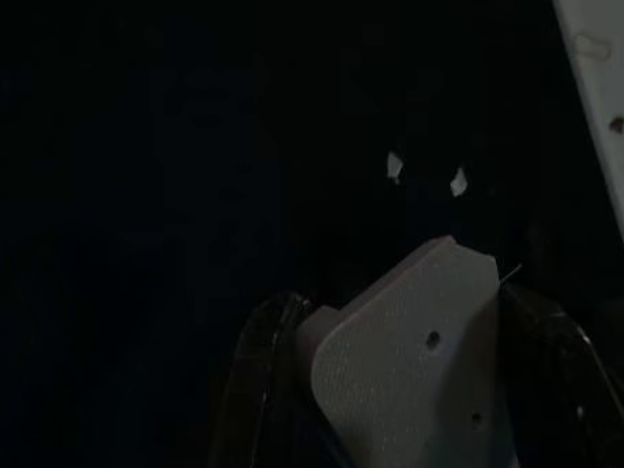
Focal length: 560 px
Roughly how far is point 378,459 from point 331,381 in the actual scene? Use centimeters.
1.7 centimeters

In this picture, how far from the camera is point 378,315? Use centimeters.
9.4 centimeters

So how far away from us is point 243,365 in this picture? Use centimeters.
8.4 centimeters

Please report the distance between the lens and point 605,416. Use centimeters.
6.9 centimeters

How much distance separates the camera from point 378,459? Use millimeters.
95 millimeters

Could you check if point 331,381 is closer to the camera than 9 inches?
yep

